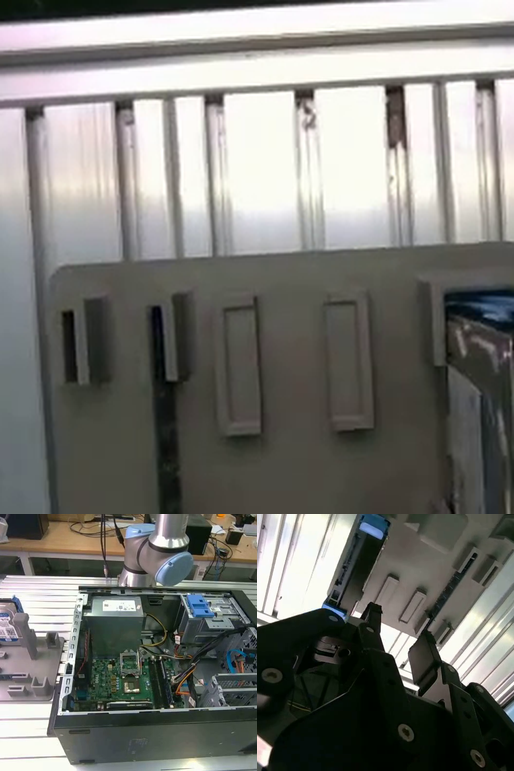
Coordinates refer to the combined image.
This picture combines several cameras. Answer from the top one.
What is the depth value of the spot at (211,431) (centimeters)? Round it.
33 centimeters

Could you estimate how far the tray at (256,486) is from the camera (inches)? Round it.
13 inches

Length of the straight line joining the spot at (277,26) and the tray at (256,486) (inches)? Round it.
8 inches

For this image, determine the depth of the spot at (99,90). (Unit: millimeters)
348 millimeters

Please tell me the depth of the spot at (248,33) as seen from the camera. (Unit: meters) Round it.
0.34 meters

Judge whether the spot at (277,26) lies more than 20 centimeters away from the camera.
Yes

